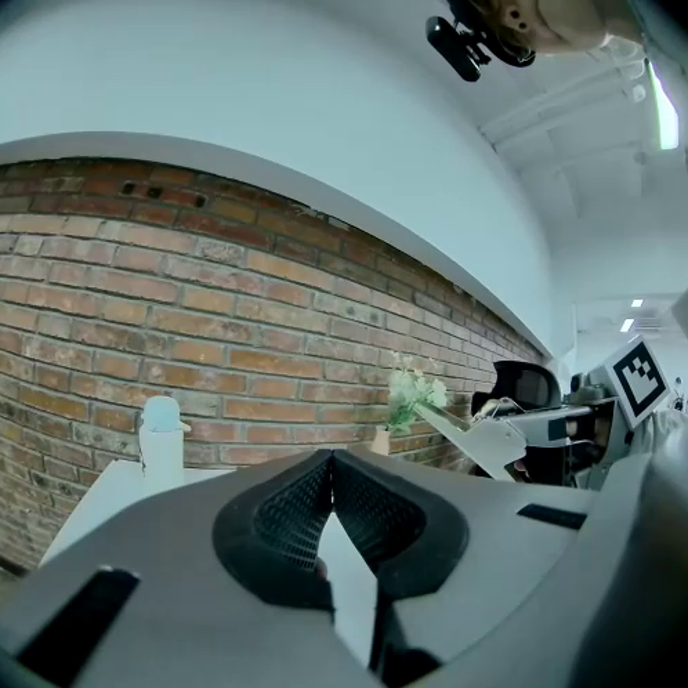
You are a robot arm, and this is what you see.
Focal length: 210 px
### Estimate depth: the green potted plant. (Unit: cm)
51.7

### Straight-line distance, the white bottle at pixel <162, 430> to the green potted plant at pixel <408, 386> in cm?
54.6

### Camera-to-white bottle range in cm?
29.4

